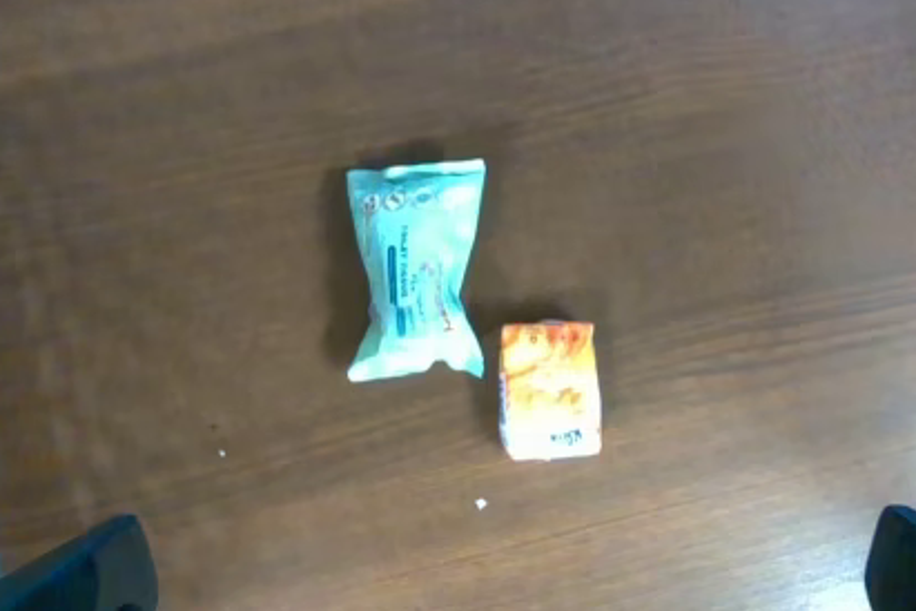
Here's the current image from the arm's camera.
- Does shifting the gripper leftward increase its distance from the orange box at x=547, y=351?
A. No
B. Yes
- B.
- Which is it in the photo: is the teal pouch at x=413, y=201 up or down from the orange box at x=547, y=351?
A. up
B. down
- A.
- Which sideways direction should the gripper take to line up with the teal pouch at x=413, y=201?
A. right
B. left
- B.
